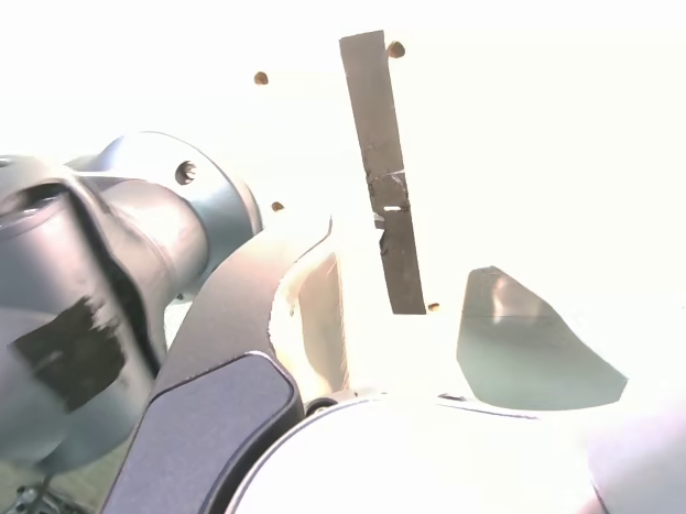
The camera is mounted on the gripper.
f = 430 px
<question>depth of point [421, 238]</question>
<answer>0.225m</answer>
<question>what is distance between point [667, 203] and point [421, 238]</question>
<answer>0.108m</answer>
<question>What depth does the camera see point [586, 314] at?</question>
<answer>0.222m</answer>
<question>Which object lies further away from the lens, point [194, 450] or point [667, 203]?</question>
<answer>Point [667, 203]</answer>
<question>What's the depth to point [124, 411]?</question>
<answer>0.184m</answer>
